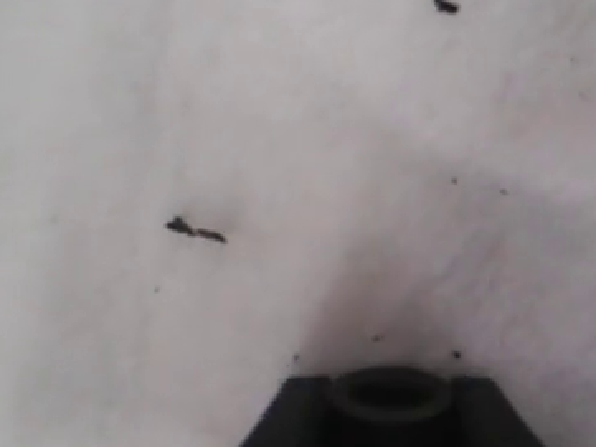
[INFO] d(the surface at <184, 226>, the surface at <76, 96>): 1 inch
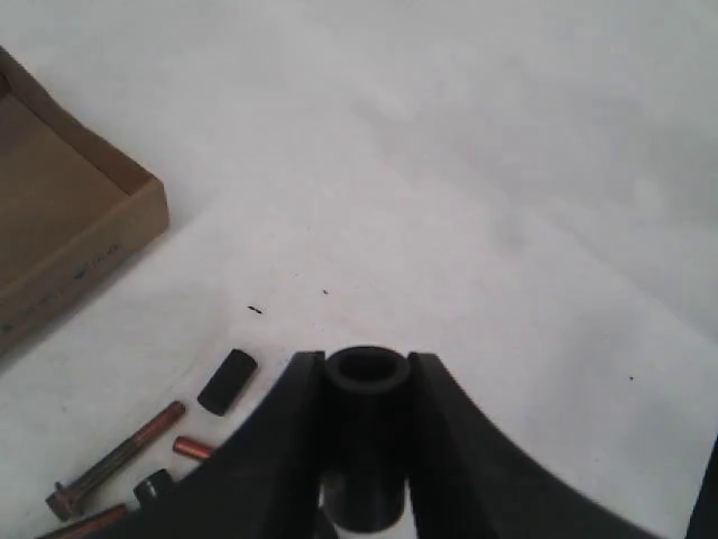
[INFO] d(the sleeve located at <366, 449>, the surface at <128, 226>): 9 inches
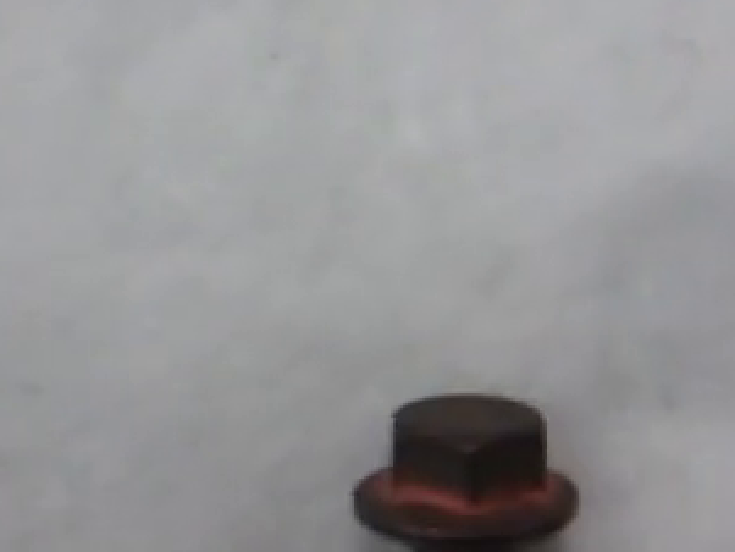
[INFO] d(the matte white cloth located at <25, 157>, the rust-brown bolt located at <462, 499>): 2 inches
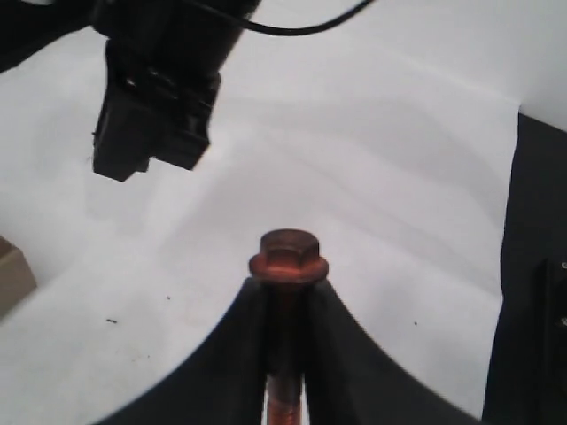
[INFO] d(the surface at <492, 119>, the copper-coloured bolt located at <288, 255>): 22 inches
